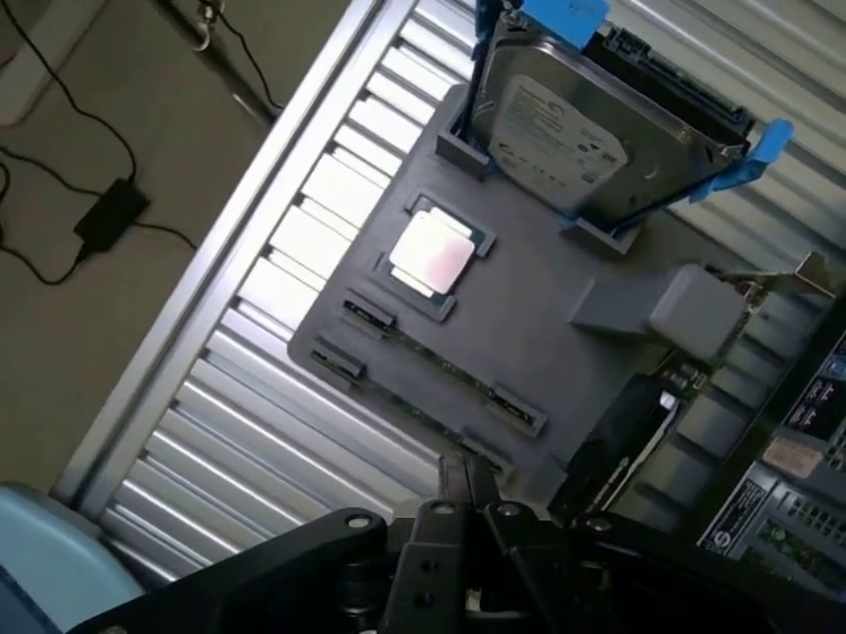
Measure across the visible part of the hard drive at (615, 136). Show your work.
Real size ≈ 9.9 cm
Endpoints: (488, 51), (691, 187)
Size in the image = √((691 − 488)² + (187 − 51)²) = 244 px
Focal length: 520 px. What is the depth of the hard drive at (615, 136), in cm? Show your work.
Depth = focal length × real size ÷ size in the image = 520 × 9.9 ÷ 244 = 21.1 cm
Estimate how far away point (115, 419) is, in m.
0.342
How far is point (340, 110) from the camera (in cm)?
33.6
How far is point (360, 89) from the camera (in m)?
0.336
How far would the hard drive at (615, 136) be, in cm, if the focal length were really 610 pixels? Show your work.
Depth = focal length × real size ÷ size in the image = 610 × 9.9 ÷ 244 = 24.8 cm
